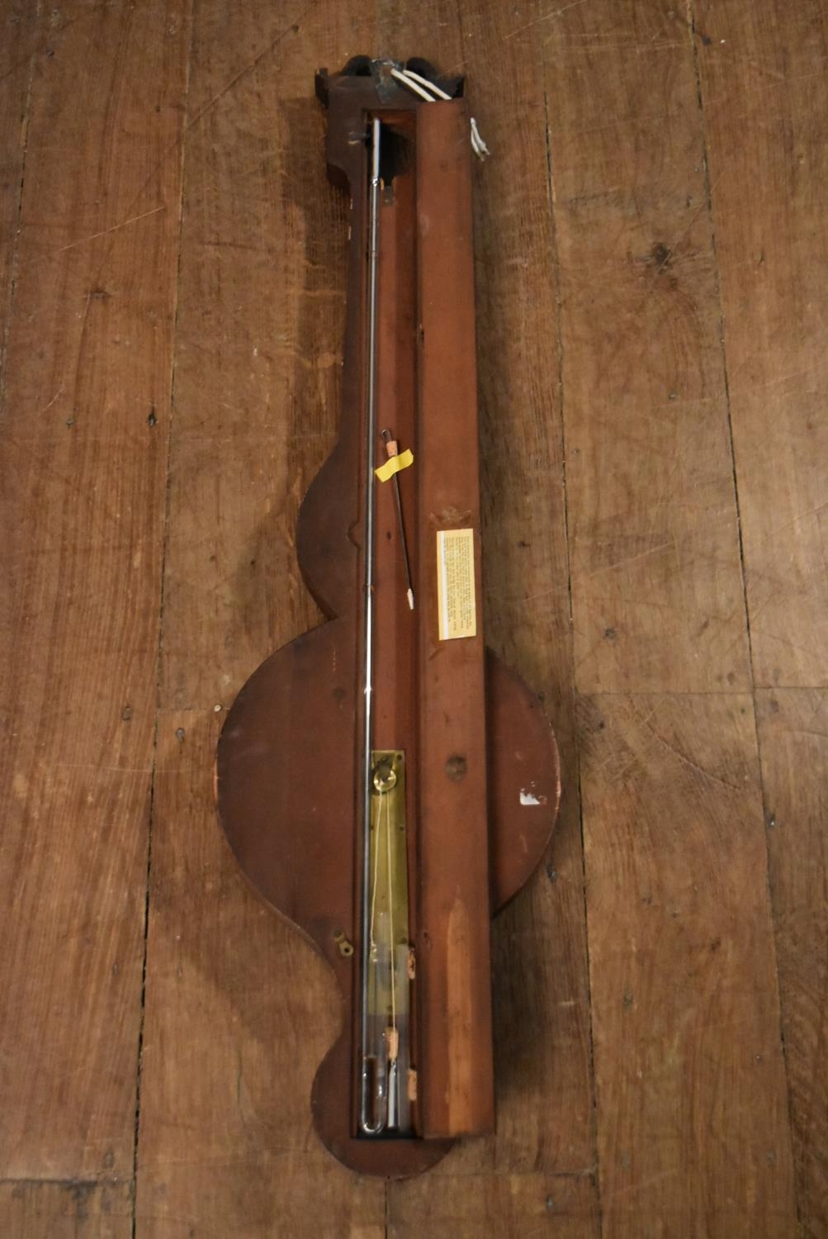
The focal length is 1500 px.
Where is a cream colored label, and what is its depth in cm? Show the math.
Position in the image: (456, 584)
Endpoints: (454, 529), (456, 636)
Size in pixels = √((456 - 454)² + (636 - 529)²) = 107 px
Actual size ≈ 9.2 cm
Depth = focal length · actual size / size in pixels = 1500 · 9.2 / 107 = 129.0 cm
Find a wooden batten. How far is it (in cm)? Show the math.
Position in the image: (453, 658)
Endpoints: (446, 108), (461, 1134)
Size in pixels = √((461 - 446)² + (1134 - 108)²) = 1026 px
Actual size ≈ 87.1 cm
Depth = focal length · actual size / size in pixels = 1500 · 87.1 / 1026 = 127.3 cm
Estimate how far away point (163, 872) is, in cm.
132.4
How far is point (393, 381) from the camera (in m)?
1.365
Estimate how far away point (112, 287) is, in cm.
144.9
